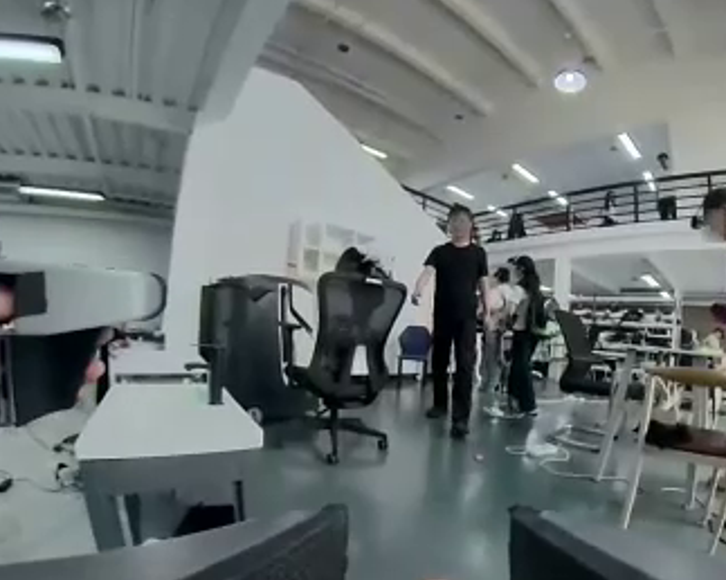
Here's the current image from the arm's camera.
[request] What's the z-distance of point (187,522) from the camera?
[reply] 88 centimeters
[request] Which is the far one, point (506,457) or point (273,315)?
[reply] point (273,315)
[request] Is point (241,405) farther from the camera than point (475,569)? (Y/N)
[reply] Y
